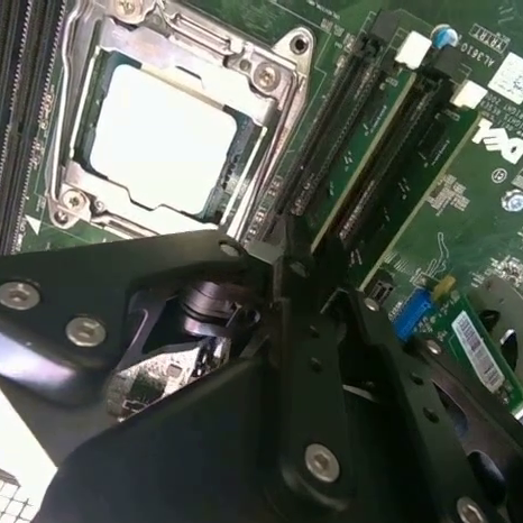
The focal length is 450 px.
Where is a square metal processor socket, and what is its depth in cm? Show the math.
Location: (163, 140)
Endpoints: (99, 117), (219, 174)
Apparent span = √((219 - 99)² + (174 - 117)²) = 133 px
Real span ≈ 4.4 cm
Depth = focal length · real span / apparent span = 450 · 4.4 / 133 = 14.9 cm
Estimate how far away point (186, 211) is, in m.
0.163
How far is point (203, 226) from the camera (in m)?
0.166
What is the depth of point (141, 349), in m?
0.100
